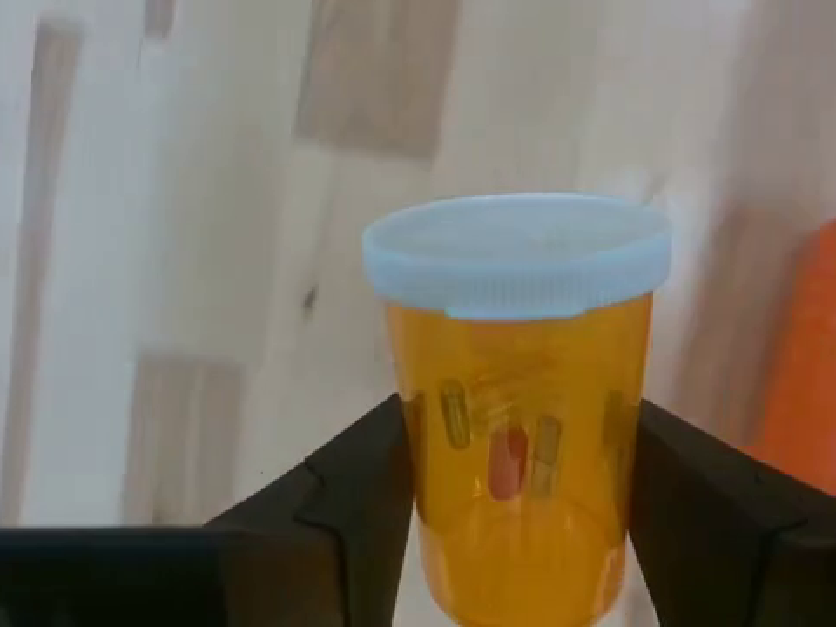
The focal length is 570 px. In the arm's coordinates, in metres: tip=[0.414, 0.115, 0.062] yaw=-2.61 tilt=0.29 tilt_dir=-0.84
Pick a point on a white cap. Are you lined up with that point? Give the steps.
White cap: pixel (471, 277)
Spot straight below the gripper: (515, 413)
Gap right in the picture ≈ -0.007 m
Gap up in the picture ≈ 0.026 m
Picture right, in the arm's axes = (cos(yaw), sin(yaw)) = (cos(-2.61), sin(-2.61)) = (-0.862, -0.507)
Picture up, in the arm's axes = (-sin(yaw), cos(yaw)) = (0.507, -0.862)
Move = gap right × picture right + gap up × picture up = -0.007 × (-0.862, -0.507) + 0.026 × (0.507, -0.862) = (0.019, -0.019) m
New position = tip + move = (0.414, 0.115) + (0.019, -0.019) = (0.433, 0.096) m
Distance to move = √(0.019² + (-0.019)²) = 0.027 m
Lined up (within 0.02 m)? 0.027 ≥ 0.02, so no
